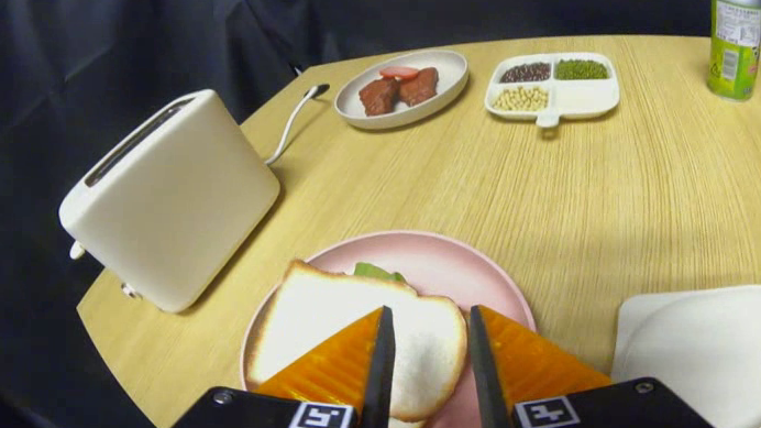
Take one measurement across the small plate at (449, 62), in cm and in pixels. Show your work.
Actual span: about 20.8 cm
Opposite edges: (340, 114), (467, 65)
Span in the image = sqrt((467 - 340)^2 + (114 - 65)^2) = 136 px
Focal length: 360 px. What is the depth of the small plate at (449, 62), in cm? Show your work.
Distance from the camera = focal length * actual span / span in the image = 360 * 20.8 / 136 = 55.1 cm
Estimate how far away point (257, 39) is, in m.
0.980
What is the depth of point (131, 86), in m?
0.718
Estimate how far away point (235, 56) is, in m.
0.958
